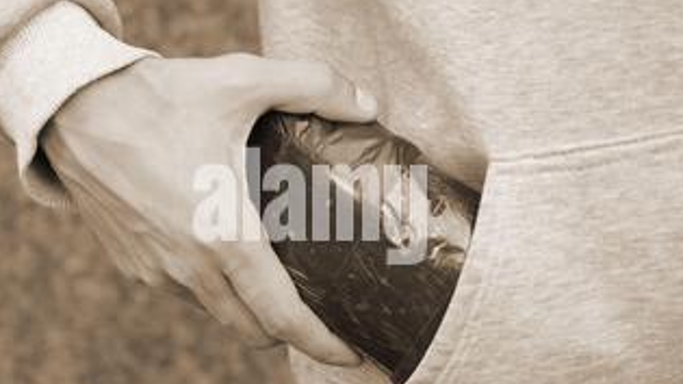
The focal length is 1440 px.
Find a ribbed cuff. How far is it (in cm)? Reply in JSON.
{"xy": [50, 83], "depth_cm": 65.0}
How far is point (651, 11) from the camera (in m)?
0.63
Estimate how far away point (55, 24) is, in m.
0.66
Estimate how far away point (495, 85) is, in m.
0.64
